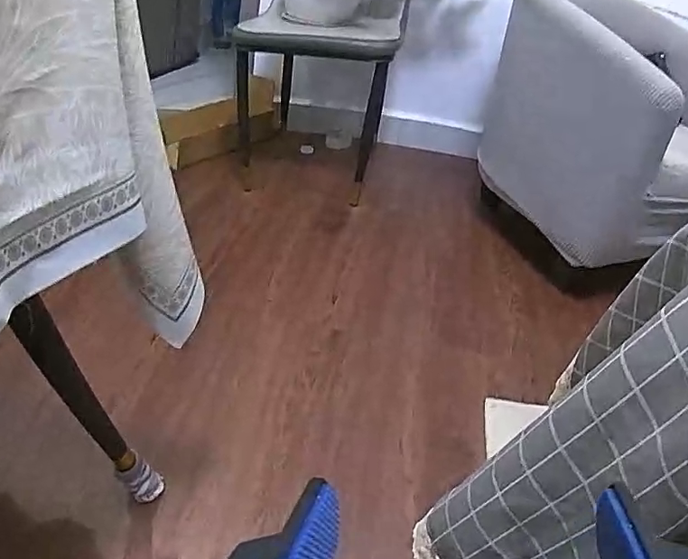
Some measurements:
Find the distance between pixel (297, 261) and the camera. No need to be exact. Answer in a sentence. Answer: Along the camera's viewing axis, pixel (297, 261) is 122 centimeters out.
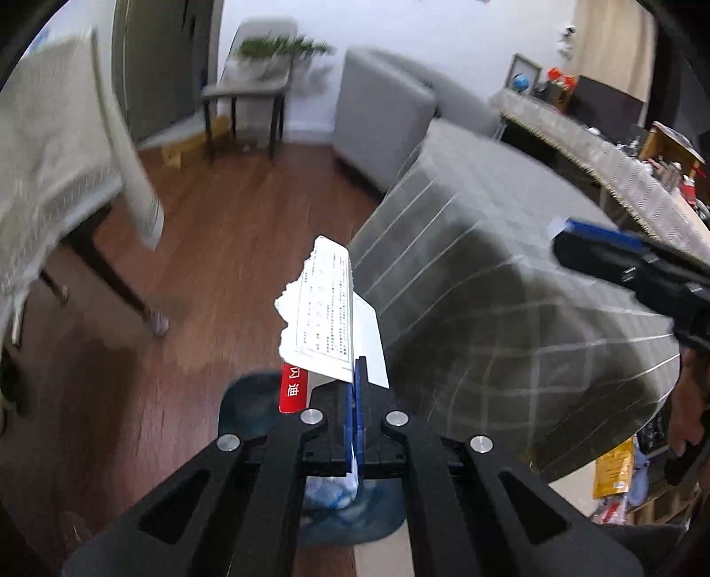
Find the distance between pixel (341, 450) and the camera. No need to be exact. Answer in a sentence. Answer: Along the camera's viewing axis, pixel (341, 450) is 7 centimeters out.
